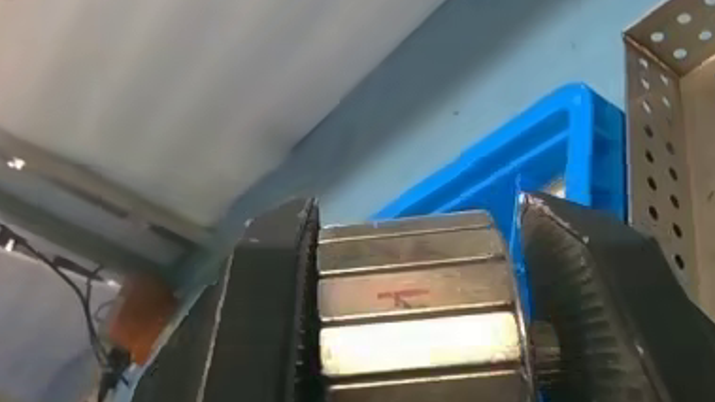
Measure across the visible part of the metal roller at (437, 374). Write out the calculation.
True size: about 2.2 cm
Edge pixels: (325, 387), (531, 364)
Apparent size = sqrt((531 - 325)^2 + (387 - 364)^2) = 207 px
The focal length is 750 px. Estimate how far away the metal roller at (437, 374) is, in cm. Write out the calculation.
Distance from the camera = focal length * true size / apparent size = 750 * 2.2 / 207 = 8.0 cm
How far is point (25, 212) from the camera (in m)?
1.121
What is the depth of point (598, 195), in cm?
30.4
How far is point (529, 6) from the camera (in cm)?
57.9
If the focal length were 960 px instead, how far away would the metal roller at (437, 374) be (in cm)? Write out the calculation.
Distance from the camera = focal length * true size / apparent size = 960 * 2.2 / 207 = 10.2 cm
